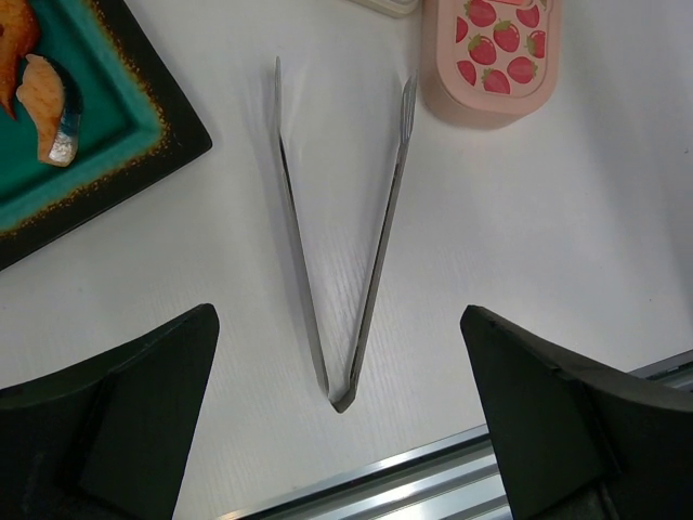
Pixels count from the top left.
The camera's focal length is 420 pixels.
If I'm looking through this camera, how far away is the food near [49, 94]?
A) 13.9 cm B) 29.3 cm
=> B)
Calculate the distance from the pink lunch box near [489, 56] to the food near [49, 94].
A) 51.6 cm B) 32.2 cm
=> B)
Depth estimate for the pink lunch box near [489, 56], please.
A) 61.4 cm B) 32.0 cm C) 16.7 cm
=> B)
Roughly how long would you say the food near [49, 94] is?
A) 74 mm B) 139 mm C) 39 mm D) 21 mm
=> A)
